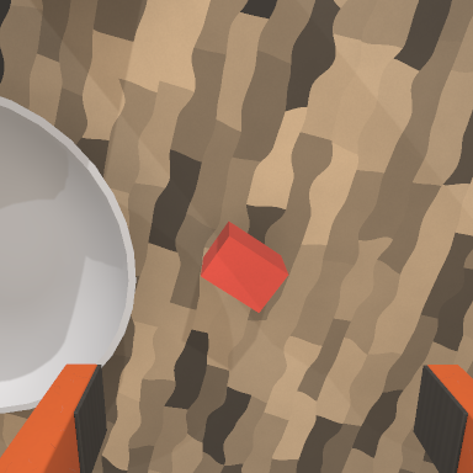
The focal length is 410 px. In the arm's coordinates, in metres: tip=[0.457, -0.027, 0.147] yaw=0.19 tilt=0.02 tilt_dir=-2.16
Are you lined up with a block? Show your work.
Block: pixel (244, 267)
Where the gripper would land: (245, 278)
Gap right in the picture ~ 0.000 m
Gap up in the picture ~ 0.004 m
Picture right, in the arm's axes = (cos(yaw), sin(yaw)) = (cos(0.19), sin(0.19)) = (0.982, 0.189)
Picture up, in the arm's axes = (-sin(yaw), cos(yaw)) = (-0.189, 0.982)
Move = gap right * picture right + gap up * picture up = 0.000 * (0.982, 0.189) + 0.004 * (-0.189, 0.982) = (-0.001, 0.004) m
Goal = tip + move = (0.457, -0.027) + (-0.001, 0.004) = (0.456, -0.023) m
Length of the move = sqrt((-0.001)**2 + 0.004**2) = 0.004 m
Lined up (within 0.02 m)? 0.004 < 0.02, so yes
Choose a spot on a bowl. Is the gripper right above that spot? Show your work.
Bowl: pixel (3, 253)
Where the gripper would land: (245, 278)
Gap right in the picture ~ -0.109 m
Gap up in the picture ~ 0.004 m
Picture right, in the arm's axes = (cos(yaw), sin(yaw)) = (cos(0.19), sin(0.19)) = (0.982, 0.189)
Picture up, in the arm's axes = (-sin(yaw), cos(yaw)) = (-0.189, 0.982)
Move = gap right * picture right + gap up * picture up = -0.109 * (0.982, 0.189) + 0.004 * (-0.189, 0.982) = (-0.108, -0.017) m
Goal = tip + move = (0.457, -0.027) + (-0.108, -0.017) = (0.349, -0.044) m
Length of the move = sqrt((-0.108)**2 + (-0.017)**2) = 0.109 m
Lined up (within 0.02 m)? 0.109 >= 0.02, so no
